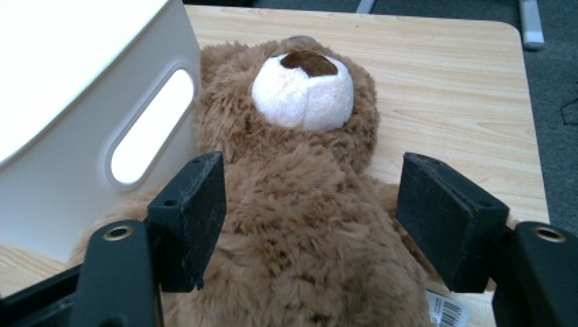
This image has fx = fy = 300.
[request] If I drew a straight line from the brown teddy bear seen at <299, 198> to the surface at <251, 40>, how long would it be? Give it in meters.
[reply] It comes to 0.33 m.
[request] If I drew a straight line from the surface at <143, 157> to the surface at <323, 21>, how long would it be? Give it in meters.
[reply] It comes to 0.33 m.
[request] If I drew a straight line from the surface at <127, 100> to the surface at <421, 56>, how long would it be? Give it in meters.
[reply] It comes to 0.32 m.
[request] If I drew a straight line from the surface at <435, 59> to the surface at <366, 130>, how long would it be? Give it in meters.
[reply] It comes to 0.20 m.
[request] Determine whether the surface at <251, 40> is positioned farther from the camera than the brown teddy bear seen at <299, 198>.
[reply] Yes.
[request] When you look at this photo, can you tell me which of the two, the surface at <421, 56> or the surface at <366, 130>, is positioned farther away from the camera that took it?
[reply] The surface at <421, 56> sits farther back.
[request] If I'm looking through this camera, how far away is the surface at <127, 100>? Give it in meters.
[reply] Its depth is about 0.15 m.
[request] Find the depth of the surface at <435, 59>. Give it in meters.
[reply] The depth is 0.33 m.
